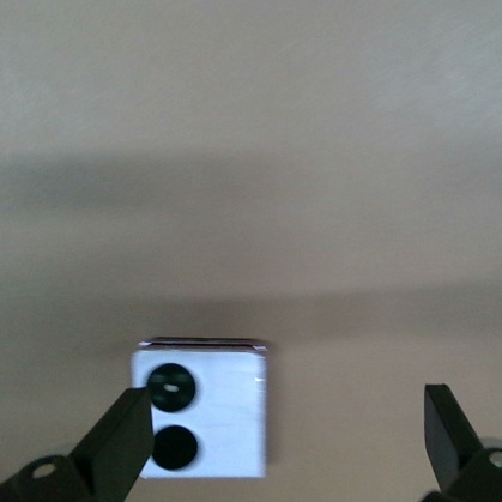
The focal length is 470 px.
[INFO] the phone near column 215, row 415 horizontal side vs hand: left
